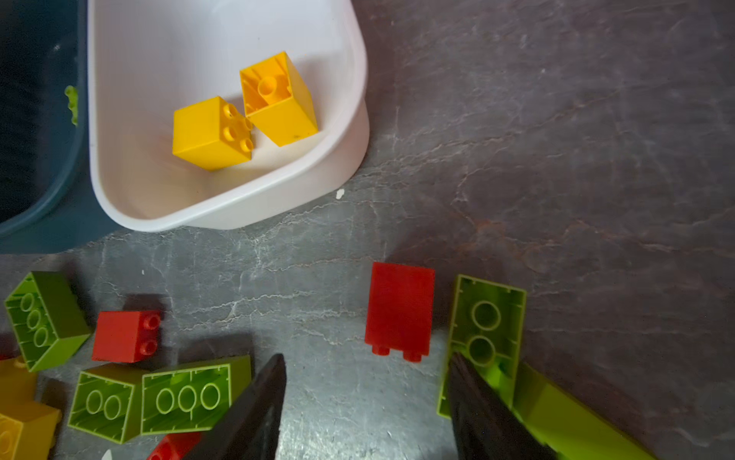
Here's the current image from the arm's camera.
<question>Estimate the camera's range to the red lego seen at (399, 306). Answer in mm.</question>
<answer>129 mm</answer>
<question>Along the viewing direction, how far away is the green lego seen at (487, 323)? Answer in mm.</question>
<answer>129 mm</answer>
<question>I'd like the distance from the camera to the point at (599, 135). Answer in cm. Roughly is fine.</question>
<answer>15 cm</answer>
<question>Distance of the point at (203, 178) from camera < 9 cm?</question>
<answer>no</answer>
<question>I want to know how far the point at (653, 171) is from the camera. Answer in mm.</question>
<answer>141 mm</answer>
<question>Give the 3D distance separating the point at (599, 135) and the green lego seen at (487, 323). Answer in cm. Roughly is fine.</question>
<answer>12 cm</answer>
